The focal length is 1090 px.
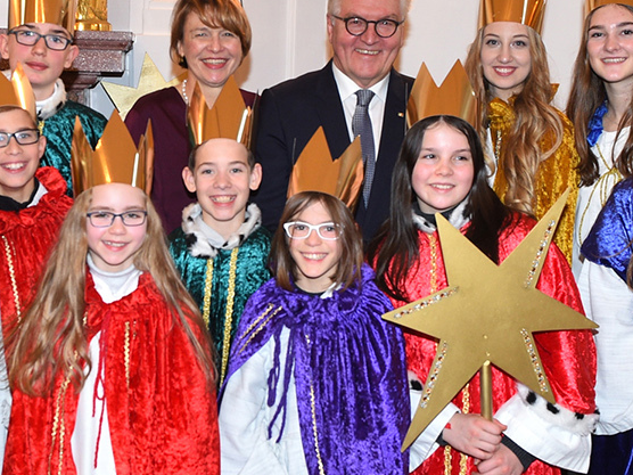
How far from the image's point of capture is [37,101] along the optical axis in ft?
9.86

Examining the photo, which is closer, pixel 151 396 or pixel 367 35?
pixel 151 396

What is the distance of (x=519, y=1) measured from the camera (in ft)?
10.2

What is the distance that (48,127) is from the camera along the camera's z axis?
2.95 metres

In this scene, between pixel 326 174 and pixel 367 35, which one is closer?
pixel 326 174

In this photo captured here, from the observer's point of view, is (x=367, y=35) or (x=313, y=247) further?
(x=367, y=35)

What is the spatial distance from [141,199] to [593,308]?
42.3 inches

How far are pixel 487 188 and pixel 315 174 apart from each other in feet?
1.31

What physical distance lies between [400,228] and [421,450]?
1.64 feet

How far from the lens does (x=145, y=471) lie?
2.30 m

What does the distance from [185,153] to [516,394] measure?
129cm

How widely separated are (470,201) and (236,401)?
0.69 meters

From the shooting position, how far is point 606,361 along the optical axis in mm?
2601

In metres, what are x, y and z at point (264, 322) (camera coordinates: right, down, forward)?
(-0.12, 0.19, 2.39)

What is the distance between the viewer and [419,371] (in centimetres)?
247

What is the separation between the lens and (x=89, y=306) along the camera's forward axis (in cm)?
234

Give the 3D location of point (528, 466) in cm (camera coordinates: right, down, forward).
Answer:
(46, 50, 248)

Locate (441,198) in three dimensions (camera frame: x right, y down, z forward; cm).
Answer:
(27, -9, 247)

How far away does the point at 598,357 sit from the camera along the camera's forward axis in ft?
8.58

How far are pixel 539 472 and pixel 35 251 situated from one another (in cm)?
128

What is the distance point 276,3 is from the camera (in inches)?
197
